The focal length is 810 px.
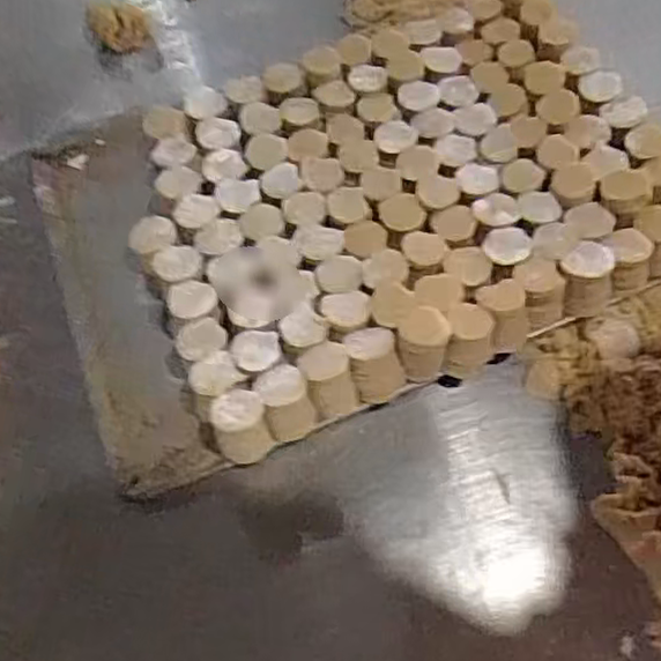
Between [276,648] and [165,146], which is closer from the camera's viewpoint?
[276,648]

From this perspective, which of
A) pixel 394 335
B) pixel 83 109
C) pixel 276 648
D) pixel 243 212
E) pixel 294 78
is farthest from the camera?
pixel 83 109

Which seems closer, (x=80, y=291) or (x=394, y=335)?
(x=394, y=335)

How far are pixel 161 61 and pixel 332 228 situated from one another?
0.947 feet

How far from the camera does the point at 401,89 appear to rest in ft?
2.093

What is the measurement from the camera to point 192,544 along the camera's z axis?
50.7 cm

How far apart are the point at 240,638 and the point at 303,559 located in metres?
0.057

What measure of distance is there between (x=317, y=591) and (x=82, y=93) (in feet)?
1.638

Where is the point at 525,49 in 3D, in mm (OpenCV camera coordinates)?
(157, -227, 640)

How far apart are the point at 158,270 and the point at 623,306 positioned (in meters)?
0.332

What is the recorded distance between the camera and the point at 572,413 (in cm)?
53.4

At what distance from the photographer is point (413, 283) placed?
1.789ft

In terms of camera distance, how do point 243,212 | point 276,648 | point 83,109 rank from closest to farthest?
point 276,648, point 243,212, point 83,109

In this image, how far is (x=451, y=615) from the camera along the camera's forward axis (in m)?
0.478

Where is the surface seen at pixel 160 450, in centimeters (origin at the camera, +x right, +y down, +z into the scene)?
(-11.3, 7.9, 54.3)

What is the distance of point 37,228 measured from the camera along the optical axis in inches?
25.72

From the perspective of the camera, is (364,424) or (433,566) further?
(364,424)

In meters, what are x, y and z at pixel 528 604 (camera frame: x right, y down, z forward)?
(0.119, 0.165, 0.477)

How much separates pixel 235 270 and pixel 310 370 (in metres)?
0.103

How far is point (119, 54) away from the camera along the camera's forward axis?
745 millimetres

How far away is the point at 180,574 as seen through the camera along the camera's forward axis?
49.9 centimetres

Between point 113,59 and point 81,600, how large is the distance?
48.2cm

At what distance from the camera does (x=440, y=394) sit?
550 mm
